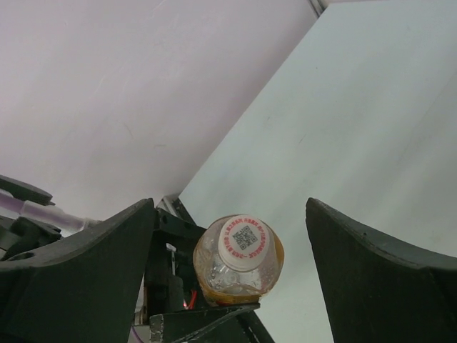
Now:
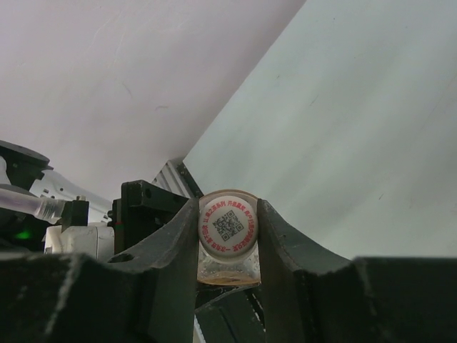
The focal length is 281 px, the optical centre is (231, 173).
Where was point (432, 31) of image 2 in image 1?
[400, 81]
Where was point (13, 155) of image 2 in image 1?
[19, 191]
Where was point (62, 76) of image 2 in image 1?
[68, 117]
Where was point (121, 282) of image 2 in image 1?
on the gripper
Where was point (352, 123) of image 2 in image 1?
[337, 160]
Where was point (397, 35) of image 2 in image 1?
[371, 83]
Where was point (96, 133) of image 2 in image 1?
[95, 170]
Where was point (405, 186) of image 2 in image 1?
[387, 217]
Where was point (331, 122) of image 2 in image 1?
[318, 159]
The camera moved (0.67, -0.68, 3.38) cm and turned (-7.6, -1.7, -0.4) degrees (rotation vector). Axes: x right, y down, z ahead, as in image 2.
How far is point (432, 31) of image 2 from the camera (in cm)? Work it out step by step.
Same point in image 1: (400, 81)
Lens distortion: small
Without the rotation = (400, 81) rotated by (7.6, 1.7, 0.4) degrees = (422, 37)
Shift in x = 422 - 432 = -10 px
Pixels from centre = 422 - 231 = 191 px
Depth = (focal length · move right - pixels from centre · move ahead) / shift = (281 · 0.67 - 191 · 3.38) / (-10) = (188.27 - 645.58) / (-10) = -457.31 / (-10) = 45.7 cm
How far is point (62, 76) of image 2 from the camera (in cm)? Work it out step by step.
Same point in image 1: (68, 117)
Lens distortion: small
Without the rotation = (68, 117) rotated by (7.6, 1.7, 0.4) degrees = (74, 77)
Shift in x = 74 - 62 = 12 px
Pixels from centre = 74 - 231 = -157 px
Depth = (focal length · move right - pixels from centre · move ahead) / shift = (281 · 0.67 - (-157) · 3.38) / 12 = (188.27 - (-530.66)) / 12 = 718.93 / 12 = 59.9 cm
